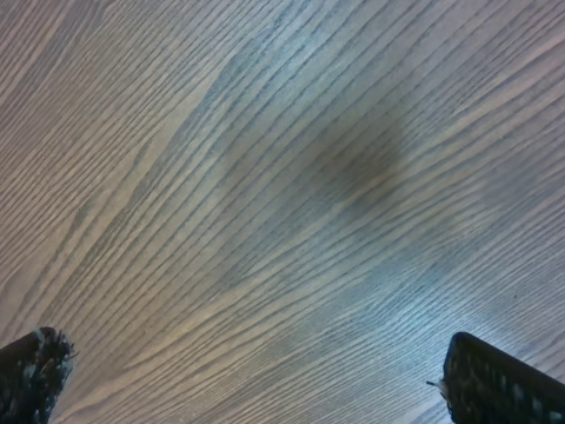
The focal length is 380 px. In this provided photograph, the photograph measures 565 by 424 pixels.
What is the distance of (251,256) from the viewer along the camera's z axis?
0.923ft

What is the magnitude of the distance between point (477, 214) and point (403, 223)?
0.05 meters

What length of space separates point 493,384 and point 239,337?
24.2 centimetres

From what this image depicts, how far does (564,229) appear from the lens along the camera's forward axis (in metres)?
0.26

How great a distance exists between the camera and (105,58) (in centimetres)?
25.6

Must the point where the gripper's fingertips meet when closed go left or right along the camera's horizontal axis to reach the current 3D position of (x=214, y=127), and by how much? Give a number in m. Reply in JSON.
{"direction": "left", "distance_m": 0.041}

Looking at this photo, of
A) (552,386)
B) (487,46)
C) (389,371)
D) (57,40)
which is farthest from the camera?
(389,371)

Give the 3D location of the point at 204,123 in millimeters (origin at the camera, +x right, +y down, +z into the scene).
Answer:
(-54, -61, 261)

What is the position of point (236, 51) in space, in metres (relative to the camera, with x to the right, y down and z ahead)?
(-0.031, -0.105, 0.247)

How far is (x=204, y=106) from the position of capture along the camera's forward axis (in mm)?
258

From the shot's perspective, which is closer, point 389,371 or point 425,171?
point 425,171

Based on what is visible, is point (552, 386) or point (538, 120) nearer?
point (552, 386)

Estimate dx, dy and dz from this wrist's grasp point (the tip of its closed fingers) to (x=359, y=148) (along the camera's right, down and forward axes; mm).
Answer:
(56, -76, 161)

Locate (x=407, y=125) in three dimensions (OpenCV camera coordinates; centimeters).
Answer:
(8.0, -5.6, 24.9)

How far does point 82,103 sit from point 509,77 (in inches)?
11.09

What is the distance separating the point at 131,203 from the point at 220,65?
0.12 metres

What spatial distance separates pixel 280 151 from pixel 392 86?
8.2cm

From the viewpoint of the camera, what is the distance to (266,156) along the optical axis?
262 millimetres

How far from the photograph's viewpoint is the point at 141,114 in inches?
10.35

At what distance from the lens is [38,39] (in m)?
0.26

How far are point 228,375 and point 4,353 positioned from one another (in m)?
0.26

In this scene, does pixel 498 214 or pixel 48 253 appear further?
pixel 48 253

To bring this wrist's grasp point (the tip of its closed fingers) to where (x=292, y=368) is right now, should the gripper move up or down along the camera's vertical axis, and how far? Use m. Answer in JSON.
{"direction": "down", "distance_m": 0.088}

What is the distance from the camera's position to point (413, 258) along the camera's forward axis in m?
0.27

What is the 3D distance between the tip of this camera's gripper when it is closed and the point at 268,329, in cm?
20.7

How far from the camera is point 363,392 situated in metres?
0.30

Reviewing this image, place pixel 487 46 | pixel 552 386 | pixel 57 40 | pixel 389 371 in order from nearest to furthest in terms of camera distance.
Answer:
pixel 552 386 → pixel 487 46 → pixel 57 40 → pixel 389 371
